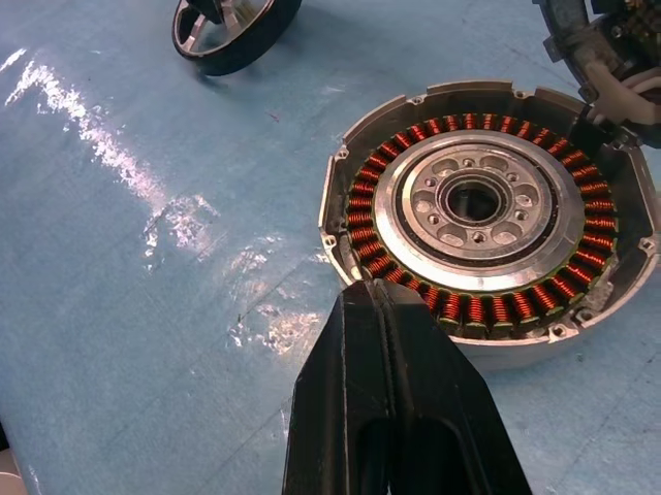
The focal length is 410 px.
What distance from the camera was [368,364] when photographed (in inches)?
2.58

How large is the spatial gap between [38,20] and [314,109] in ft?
0.866

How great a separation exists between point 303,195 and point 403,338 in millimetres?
123

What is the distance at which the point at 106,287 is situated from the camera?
0.179 m

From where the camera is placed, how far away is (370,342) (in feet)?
0.231

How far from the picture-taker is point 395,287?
97mm

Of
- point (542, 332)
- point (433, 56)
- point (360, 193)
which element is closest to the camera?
point (542, 332)

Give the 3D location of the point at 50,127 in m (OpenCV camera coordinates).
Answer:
(-0.168, -0.074, 0.245)

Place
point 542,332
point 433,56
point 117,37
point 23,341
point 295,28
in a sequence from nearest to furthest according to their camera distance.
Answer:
1. point 542,332
2. point 23,341
3. point 433,56
4. point 295,28
5. point 117,37

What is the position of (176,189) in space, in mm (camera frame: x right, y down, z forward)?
(-74, -29, 200)

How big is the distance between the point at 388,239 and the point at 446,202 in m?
0.023

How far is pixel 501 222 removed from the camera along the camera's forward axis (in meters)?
0.123

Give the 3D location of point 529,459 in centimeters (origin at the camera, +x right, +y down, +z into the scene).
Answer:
(6.1, 6.3, 12.0)

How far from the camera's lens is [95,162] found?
221 mm

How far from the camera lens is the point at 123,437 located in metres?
0.146

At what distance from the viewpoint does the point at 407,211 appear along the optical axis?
133mm

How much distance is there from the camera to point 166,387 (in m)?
0.152

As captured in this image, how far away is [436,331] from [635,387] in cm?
9.4

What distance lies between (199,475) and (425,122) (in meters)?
0.148

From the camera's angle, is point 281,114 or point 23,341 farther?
point 281,114

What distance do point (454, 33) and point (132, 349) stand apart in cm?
22.0

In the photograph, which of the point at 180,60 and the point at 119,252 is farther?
the point at 180,60

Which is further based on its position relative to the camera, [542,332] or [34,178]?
[34,178]
